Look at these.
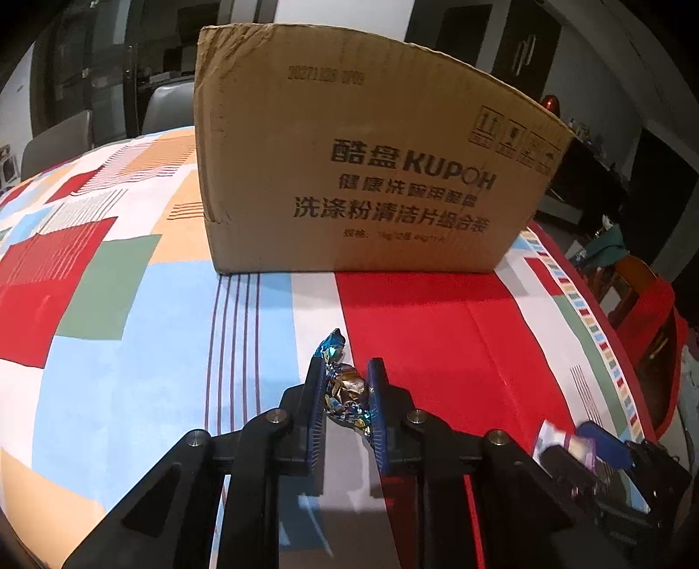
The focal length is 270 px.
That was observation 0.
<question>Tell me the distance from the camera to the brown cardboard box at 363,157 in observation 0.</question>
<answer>12.0 cm</answer>
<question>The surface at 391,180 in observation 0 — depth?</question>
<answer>13.3 cm</answer>
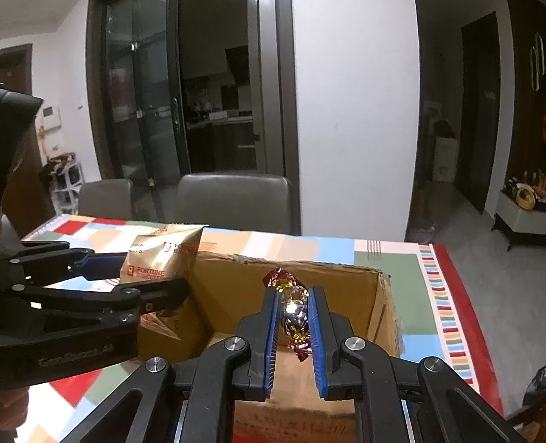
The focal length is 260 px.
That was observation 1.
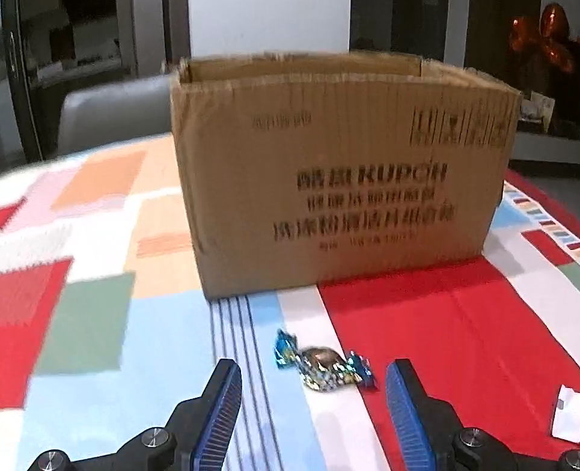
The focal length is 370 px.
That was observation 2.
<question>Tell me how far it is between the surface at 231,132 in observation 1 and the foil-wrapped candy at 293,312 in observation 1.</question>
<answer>351.6 cm</answer>
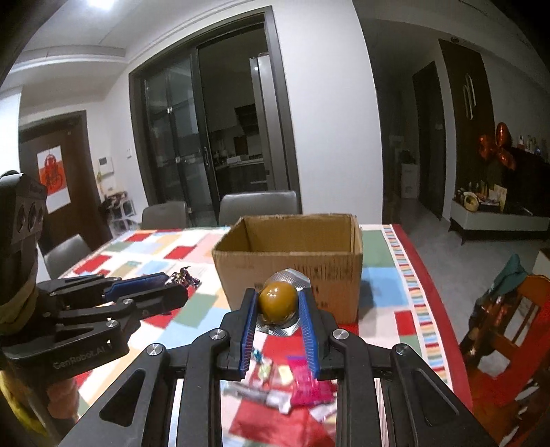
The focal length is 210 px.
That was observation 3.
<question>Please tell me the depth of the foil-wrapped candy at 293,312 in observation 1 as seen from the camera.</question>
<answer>11.9 cm</answer>
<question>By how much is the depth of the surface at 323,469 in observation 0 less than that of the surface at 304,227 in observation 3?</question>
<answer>31.8 cm</answer>
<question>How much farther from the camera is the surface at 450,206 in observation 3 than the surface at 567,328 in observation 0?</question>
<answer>168.4 cm</answer>
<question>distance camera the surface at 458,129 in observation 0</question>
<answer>11.0 cm</answer>
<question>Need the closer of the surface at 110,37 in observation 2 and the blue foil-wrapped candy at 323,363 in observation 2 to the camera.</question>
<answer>The blue foil-wrapped candy at 323,363 in observation 2</answer>
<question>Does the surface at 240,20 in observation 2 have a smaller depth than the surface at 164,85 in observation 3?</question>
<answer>Yes</answer>
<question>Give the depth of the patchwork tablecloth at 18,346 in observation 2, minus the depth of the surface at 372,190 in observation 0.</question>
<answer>8.3 cm</answer>
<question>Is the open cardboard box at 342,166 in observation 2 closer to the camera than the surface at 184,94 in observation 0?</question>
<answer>Yes</answer>
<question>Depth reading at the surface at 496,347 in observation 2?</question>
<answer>21.1 cm</answer>
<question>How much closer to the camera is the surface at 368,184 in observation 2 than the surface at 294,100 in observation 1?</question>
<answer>93.5 cm</answer>
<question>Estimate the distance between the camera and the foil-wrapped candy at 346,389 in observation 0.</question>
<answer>11.2 cm</answer>
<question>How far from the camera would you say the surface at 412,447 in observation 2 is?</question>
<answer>8.0 cm</answer>
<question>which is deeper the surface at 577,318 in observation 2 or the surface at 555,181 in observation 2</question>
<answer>The surface at 555,181 in observation 2</answer>
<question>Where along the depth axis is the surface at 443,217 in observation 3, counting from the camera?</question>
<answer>208.4 cm</answer>
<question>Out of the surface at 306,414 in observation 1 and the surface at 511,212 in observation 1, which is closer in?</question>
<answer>The surface at 306,414 in observation 1</answer>
